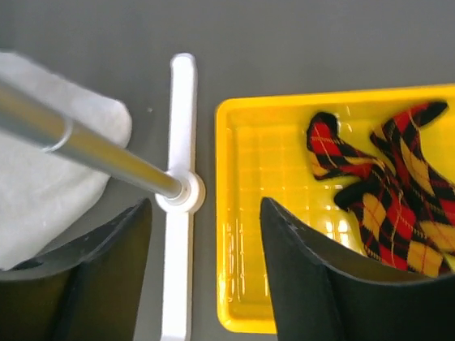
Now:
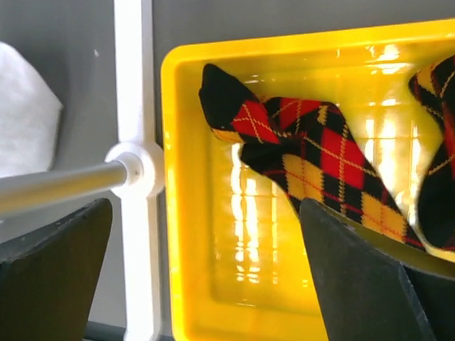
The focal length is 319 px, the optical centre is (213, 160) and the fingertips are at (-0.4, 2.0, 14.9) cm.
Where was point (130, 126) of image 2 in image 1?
[179, 158]
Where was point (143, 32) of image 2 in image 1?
[193, 97]
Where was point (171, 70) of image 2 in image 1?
[224, 114]
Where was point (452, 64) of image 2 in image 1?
[393, 121]
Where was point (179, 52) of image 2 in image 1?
[230, 102]
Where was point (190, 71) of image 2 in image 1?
[237, 116]
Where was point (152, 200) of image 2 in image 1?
[191, 215]
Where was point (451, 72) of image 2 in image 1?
[393, 125]
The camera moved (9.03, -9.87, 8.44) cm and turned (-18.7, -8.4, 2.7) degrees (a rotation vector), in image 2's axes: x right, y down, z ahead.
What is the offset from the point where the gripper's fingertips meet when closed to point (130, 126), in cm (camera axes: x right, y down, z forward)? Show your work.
In image 1: (179, 158)
Lens distortion: small
Without the rotation = (179, 158) rotated by (18.7, 8.4, -2.7) degrees = (223, 51)
Parallax in x = 223 - 130 = 93 px
Pixels from centre = 223 - 213 = 10 px
Depth = (focal length * move right - pixels from centre * move ahead) / parallax = (319 * 9.03 - 10 * 8.44) / 93 = (2880.57 - 84.4) / 93 = 2796.17 / 93 = 30.1 cm
Right of the camera = (x - centre x) * depth / focal length = (130 - 213) * 30.1 / 319 = -7.8 cm
Down from the camera = (y - centre y) * depth / focal length = (126 - 160) * 30.1 / 319 = -3.2 cm
From the fingertips = (right, down, depth) - fingertips = (-7.8, -3.2, 30.1) - (-0.4, 2.0, 14.9) = (-7.4, -5.2, 15.2) cm
Between the fingers? no
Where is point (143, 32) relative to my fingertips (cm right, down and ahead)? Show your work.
In image 1: (193, 97)
Lens distortion: small
Without the rotation = (193, 97) rotated by (18.7, 8.4, -2.7) degrees = (235, -23)
Parallax in x = 235 - 143 = 92 px
Pixels from centre = 235 - 213 = 22 px
Depth = (focal length * move right - pixels from centre * move ahead) / parallax = (319 * 9.03 - 22 * 8.44) / 92 = (2880.57 - 185.68) / 92 = 2694.89 / 92 = 29.3 cm
Right of the camera = (x - centre x) * depth / focal length = (143 - 213) * 29.3 / 319 = -6.4 cm
Down from the camera = (y - centre y) * depth / focal length = (32 - 160) * 29.3 / 319 = -11.8 cm
From the fingertips = (right, down, depth) - fingertips = (-6.4, -11.8, 29.3) - (-0.4, 2.0, 14.9) = (-6.0, -13.8, 14.4) cm
Between the fingers? no
